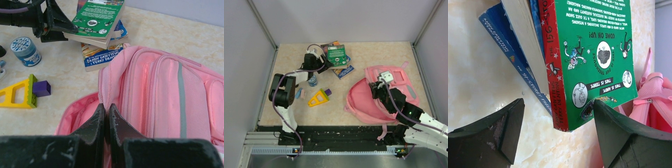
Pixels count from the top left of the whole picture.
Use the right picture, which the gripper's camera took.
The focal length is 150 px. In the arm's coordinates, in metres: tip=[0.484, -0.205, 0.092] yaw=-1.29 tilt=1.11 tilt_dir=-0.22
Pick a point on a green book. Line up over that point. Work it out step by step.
Green book: pixel (592, 52)
Going straight down, the gripper lands at: (557, 103)
Gap right in the picture ≈ 0.019 m
Gap up in the picture ≈ 0.050 m
Picture right, in the arm's axes = (cos(yaw), sin(yaw)) = (cos(-1.29), sin(-1.29)) = (0.277, -0.961)
Picture up, in the arm's axes = (-sin(yaw), cos(yaw)) = (0.961, 0.277)
Move = gap right × picture right + gap up × picture up = 0.019 × (0.277, -0.961) + 0.050 × (0.961, 0.277) = (0.053, -0.004) m
New position = tip + move = (0.484, -0.205) + (0.053, -0.004) = (0.537, -0.209) m
Length of the move = √(0.053² + (-0.004)²) = 0.053 m
Lined up before the move (within 0.02 m)? 0.053 ≥ 0.02, so no
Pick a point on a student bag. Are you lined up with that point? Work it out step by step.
Student bag: pixel (666, 105)
Going straight down, the gripper lands at: (557, 103)
Gap right in the picture ≈ 0.314 m
Gap up in the picture ≈ -0.023 m
Picture right, in the arm's axes = (cos(yaw), sin(yaw)) = (cos(-1.29), sin(-1.29)) = (0.277, -0.961)
Picture up, in the arm's axes = (-sin(yaw), cos(yaw)) = (0.961, 0.277)
Move = gap right × picture right + gap up × picture up = 0.314 × (0.277, -0.961) + (-0.023) × (0.961, 0.277) = (0.065, -0.308) m
New position = tip + move = (0.484, -0.205) + (0.065, -0.308) = (0.549, -0.513) m
Length of the move = √(0.065² + (-0.308)²) = 0.315 m
Lined up (within 0.02 m)? 0.315 ≥ 0.02, so no
